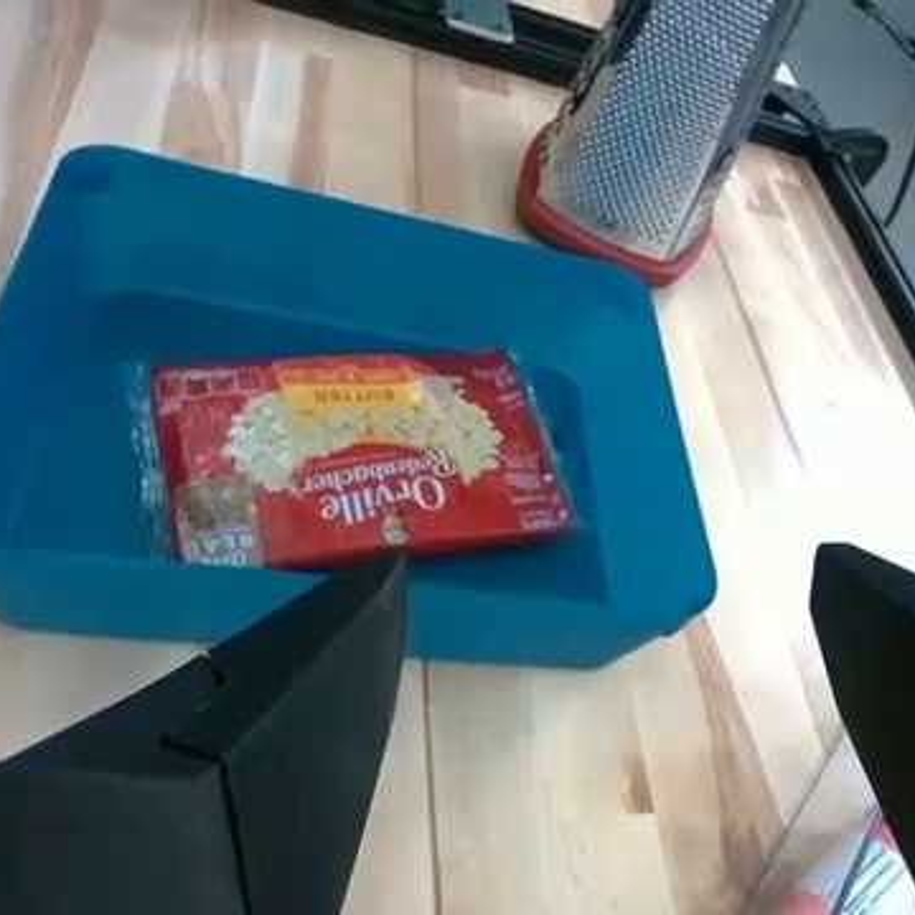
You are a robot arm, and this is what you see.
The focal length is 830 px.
the red popcorn packet side-to-side offset from the jaws (centimetres; use signs: + is right)	-10
remaining TCP advance to the red popcorn packet (centimetres)	21
